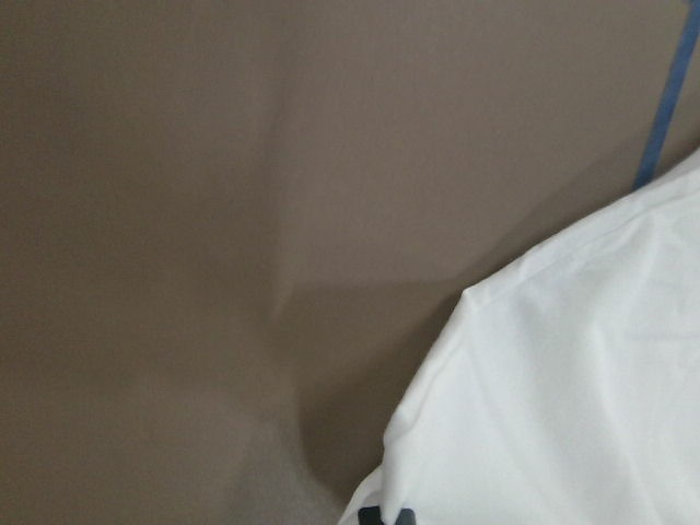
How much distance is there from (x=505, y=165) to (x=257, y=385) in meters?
0.13

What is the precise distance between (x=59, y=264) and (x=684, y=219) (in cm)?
25.7

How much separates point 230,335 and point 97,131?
81 mm

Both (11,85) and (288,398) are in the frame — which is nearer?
(11,85)

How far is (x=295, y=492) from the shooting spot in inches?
7.93

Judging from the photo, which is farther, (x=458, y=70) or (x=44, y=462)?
(x=458, y=70)

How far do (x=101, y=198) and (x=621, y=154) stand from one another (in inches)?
8.47

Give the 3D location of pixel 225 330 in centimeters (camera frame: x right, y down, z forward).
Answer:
(-4.5, 2.4, 18.4)

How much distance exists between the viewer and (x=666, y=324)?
0.792 feet

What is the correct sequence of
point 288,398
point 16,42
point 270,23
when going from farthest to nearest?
point 288,398 > point 270,23 > point 16,42

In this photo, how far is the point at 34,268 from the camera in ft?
0.53

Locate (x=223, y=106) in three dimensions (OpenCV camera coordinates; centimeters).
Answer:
(-4.3, -5.4, 17.3)

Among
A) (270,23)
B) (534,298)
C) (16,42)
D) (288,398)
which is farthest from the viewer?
(534,298)

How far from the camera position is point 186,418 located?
18.4 cm

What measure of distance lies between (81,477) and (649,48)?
0.29 meters

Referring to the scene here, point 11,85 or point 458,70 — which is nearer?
point 11,85

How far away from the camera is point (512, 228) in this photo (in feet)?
0.71

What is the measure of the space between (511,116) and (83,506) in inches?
8.54

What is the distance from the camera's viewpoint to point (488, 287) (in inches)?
8.45

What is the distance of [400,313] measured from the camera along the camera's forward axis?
8.14 inches

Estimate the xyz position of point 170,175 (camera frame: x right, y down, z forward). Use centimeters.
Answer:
(-6.1, -3.0, 17.1)

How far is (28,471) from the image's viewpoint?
0.555 ft

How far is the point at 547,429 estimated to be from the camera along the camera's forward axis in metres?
0.23
